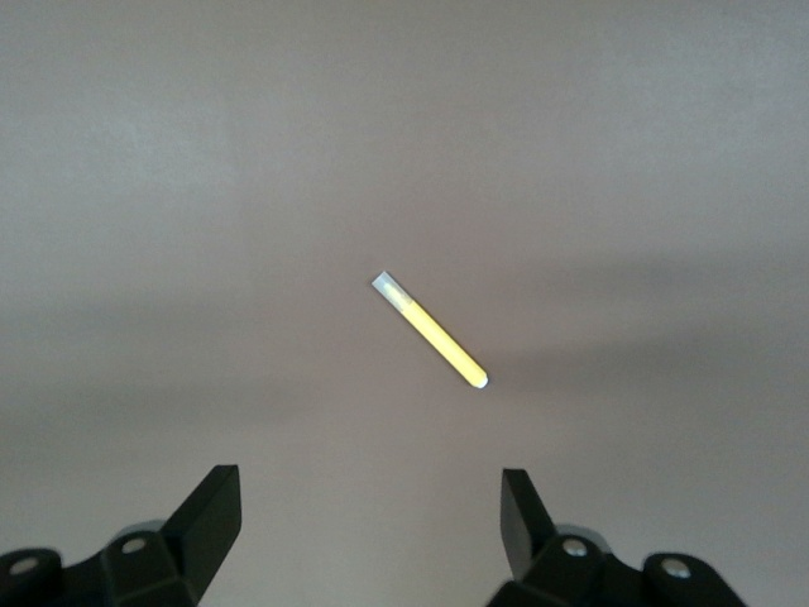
In this picture, the yellow pen is left of the gripper or right?
Options: left | right
right
How much more must the gripper move forward for its fingers to be level with the yellow pen?
Options: 39 centimetres | 61 centimetres | 26 centimetres | 94 centimetres
26 centimetres
